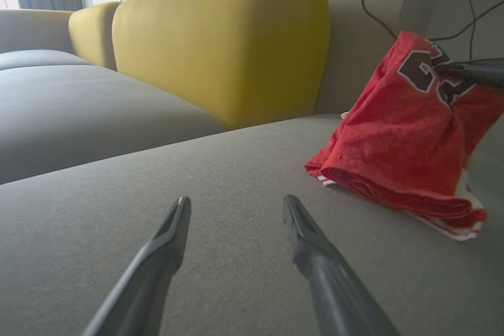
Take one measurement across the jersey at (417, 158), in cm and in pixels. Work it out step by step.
Physical size: about 15.6 cm
Endpoints: (387, 205), (466, 85)
Apparent size = sqrt((466 - 387)^2 + (205 - 85)^2) = 144 px
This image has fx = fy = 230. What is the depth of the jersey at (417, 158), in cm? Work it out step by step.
Depth = focal length * physical size / apparent size = 230 * 15.6 / 144 = 24.9 cm
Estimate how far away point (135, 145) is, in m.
0.494
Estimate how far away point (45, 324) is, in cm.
13.1
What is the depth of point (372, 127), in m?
0.256
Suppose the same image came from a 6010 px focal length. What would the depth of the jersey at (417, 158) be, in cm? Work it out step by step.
Depth = focal length * physical size / apparent size = 6010 * 15.6 / 144 = 651.1 cm
